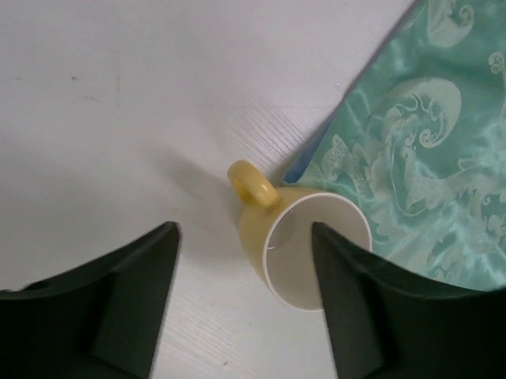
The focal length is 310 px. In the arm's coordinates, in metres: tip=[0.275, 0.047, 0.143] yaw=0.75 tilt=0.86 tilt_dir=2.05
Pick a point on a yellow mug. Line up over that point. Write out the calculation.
Yellow mug: at (278, 217)
Going straight down, the gripper lands at: (205, 203)
Error right in the image ≈ 0.030 m
Error up in the image ≈ -0.001 m
Image right, in the arm's axes = (cos(yaw), sin(yaw)) = (cos(0.75), sin(0.75)) = (0.732, 0.682)
Image up, in the arm's axes = (-sin(yaw), cos(yaw)) = (-0.682, 0.732)
Move = error right × image right + error up × image up = 0.030 × (0.732, 0.682) + (-0.001) × (-0.682, 0.732) = (0.023, 0.020) m
Goal = tip + move = (0.275, 0.047) + (0.023, 0.020) = (0.298, 0.067) m
Distance to move = √(0.023² + 0.020²) = 0.030 m
Lined up already (within 0.02 m)? 0.030 ≥ 0.02, so no
